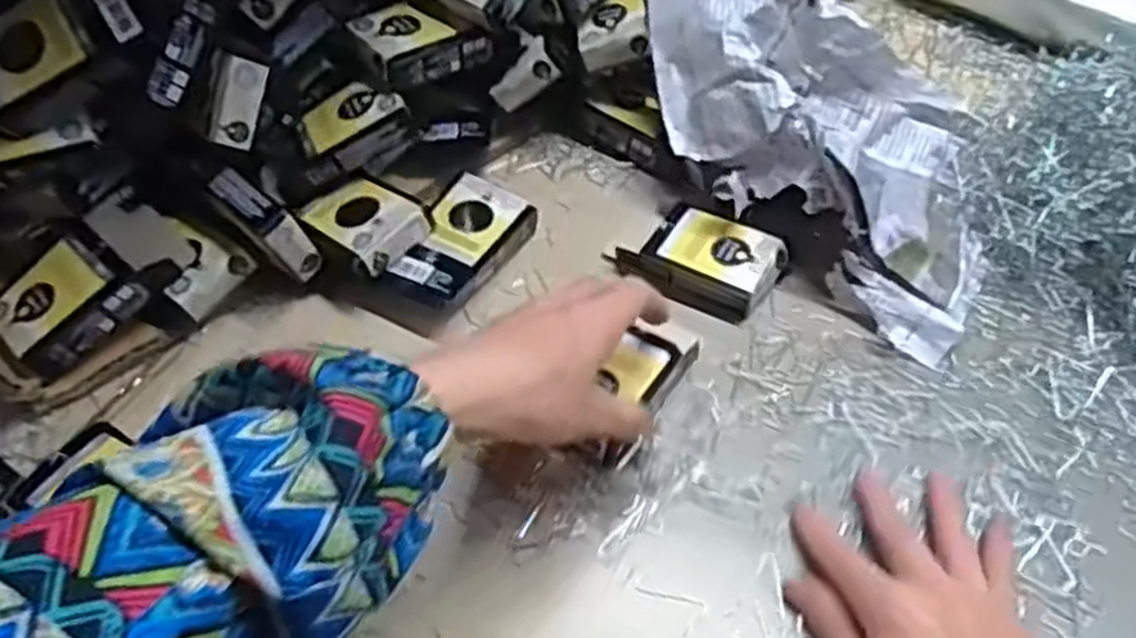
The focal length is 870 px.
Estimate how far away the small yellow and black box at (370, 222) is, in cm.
50.4
